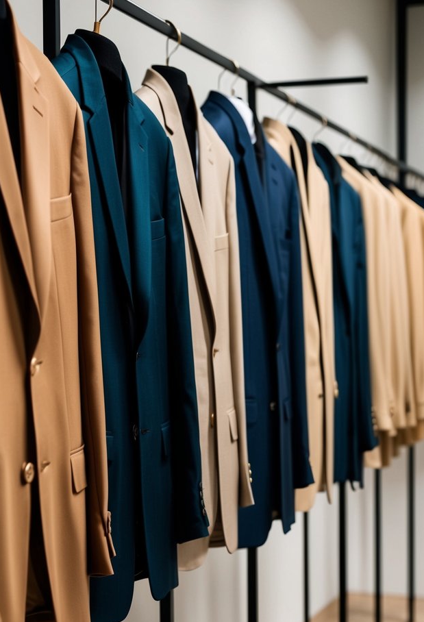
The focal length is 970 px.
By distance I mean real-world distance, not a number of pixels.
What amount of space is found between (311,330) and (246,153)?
0.60 metres

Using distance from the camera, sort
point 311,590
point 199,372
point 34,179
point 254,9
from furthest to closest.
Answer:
point 311,590 → point 254,9 → point 199,372 → point 34,179

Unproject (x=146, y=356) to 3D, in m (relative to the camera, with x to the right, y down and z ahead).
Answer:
(-0.11, 0.08, 1.62)

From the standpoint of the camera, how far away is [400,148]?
205 inches

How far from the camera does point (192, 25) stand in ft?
10.1

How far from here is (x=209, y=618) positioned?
3257mm

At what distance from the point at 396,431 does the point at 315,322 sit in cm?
102

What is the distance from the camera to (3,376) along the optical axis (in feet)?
4.10

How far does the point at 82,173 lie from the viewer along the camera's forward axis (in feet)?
4.81

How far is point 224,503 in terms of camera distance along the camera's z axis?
2.00 m

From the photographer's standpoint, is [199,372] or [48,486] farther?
[199,372]

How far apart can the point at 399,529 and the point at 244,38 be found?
2801 mm

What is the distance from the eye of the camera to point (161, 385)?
1729 mm

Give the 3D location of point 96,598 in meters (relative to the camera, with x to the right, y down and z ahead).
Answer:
(-0.19, 0.46, 1.54)

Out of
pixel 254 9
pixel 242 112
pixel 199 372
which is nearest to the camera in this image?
pixel 199 372

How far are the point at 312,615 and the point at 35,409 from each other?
336 centimetres

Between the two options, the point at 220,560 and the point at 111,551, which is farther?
the point at 220,560

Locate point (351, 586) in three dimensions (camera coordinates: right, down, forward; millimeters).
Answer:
(711, 1402, 4913)

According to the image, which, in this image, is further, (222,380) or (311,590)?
(311,590)

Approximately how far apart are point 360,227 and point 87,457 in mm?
1909

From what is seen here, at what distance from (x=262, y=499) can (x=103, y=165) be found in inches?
39.0

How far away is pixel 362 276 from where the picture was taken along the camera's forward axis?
125 inches

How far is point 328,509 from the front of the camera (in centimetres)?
448
